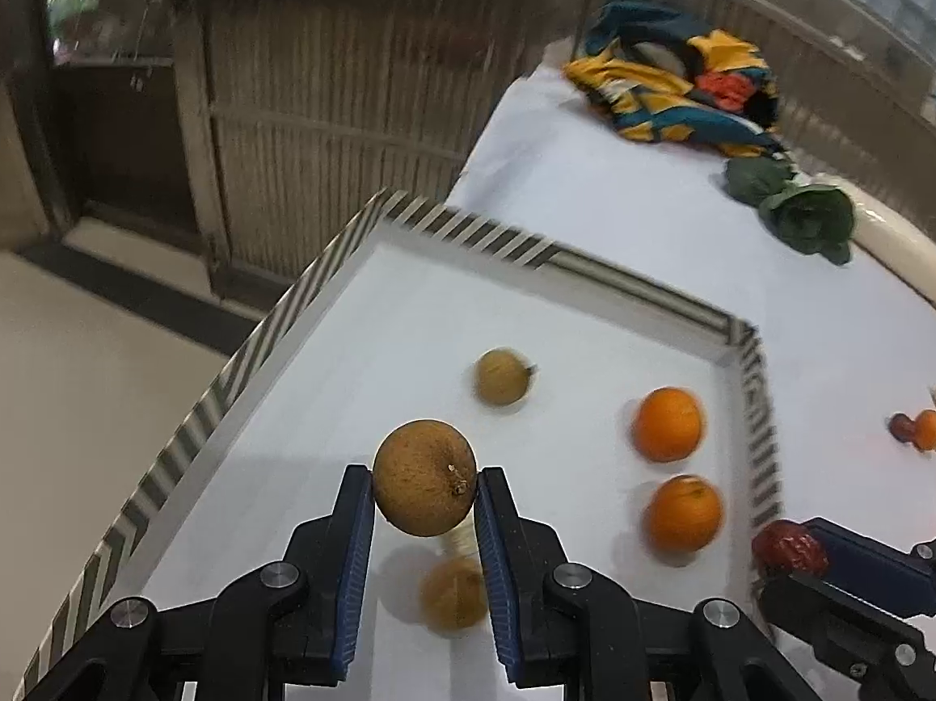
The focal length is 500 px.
To reach the colourful cloth @ 721,102, does the striped tray @ 537,266 need to go left or right, judging by the image? Right.
Where the brown fruit @ 425,467 is the reference, is the colourful cloth @ 721,102 right or left of it in the photo? Right.
Is the brown fruit @ 425,467 narrow enough for fingers limited to a 2in opening? Yes.
In camera depth, does carrying the colourful cloth @ 721,102 to the brown fruit @ 425,467 take it farther from the lens or closer to the lens? Closer.
